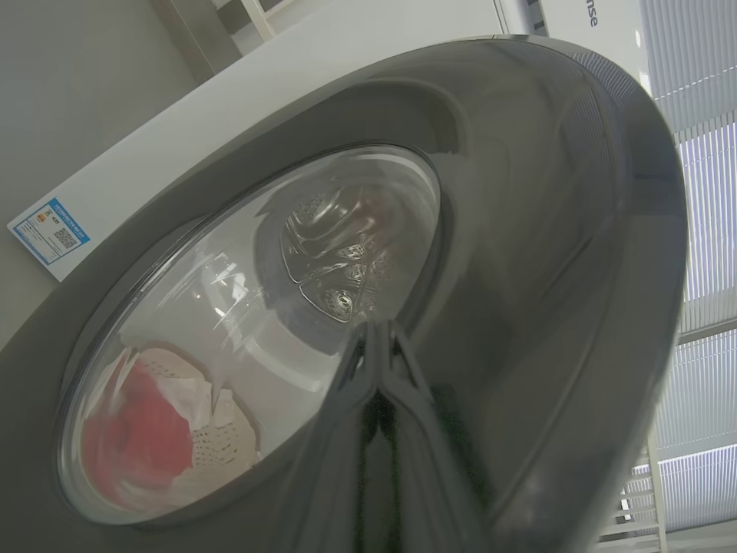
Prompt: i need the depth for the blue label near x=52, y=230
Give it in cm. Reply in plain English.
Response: 52.0cm from the camera.

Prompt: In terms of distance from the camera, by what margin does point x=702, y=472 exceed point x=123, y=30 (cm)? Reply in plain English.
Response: Around 102.6cm deeper.

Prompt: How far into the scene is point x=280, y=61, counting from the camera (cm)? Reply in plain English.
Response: Maybe 36.5cm.

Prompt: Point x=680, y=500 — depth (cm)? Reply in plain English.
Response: It's about 203.5cm away.

